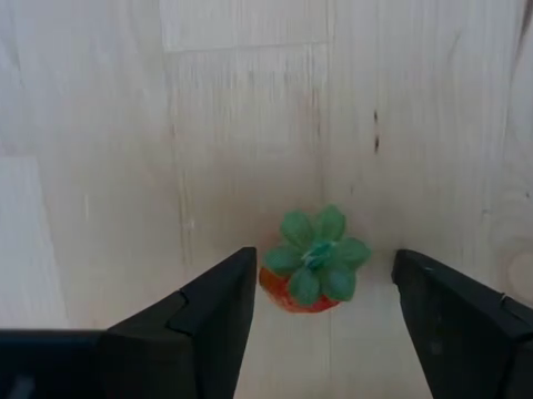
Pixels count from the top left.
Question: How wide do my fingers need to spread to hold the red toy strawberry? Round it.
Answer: 2 cm.

